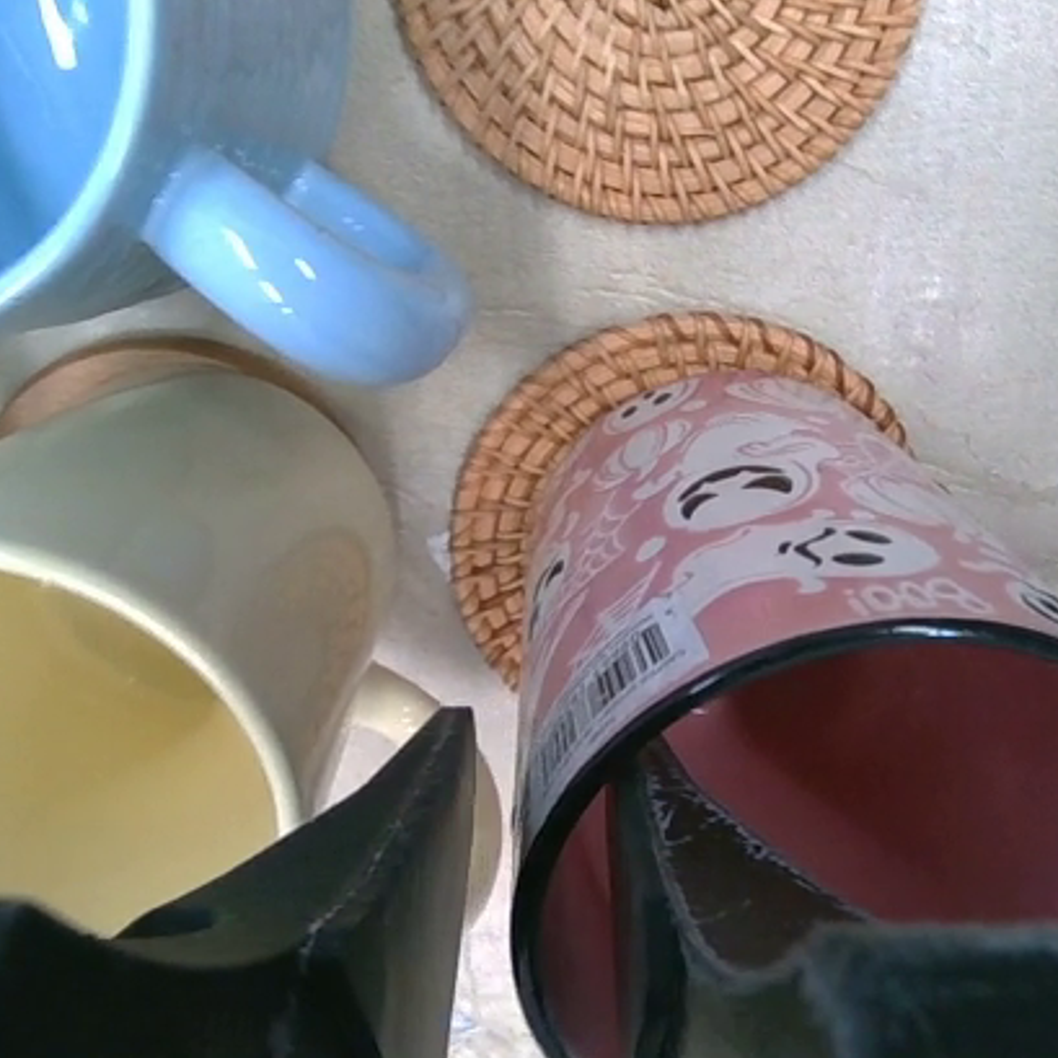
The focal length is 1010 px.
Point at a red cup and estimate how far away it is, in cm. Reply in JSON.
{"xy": [759, 588], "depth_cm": 11.7}
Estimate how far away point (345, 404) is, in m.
0.216
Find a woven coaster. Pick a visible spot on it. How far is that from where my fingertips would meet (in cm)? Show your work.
Where the fingertips would meet: pixel (541, 734), depth ≈ 14.8 cm
Woven coaster: pixel (663, 78), depth ≈ 19.0 cm
Ahead = object depth - fingertip depth = 19.0 - 14.8 = 4.2 cm
Right of the fingertips ≈ 2.1 cm
Down from the fingertips ≈ -11.7 cm
Straight-line distance = sqrt(ahead^2 + right^2 + down^2) = sqrt(4.2^2 + 2.1^2 + (-11.7)^2) = 12.6 cm
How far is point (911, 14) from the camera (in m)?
0.189
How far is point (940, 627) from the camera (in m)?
0.104
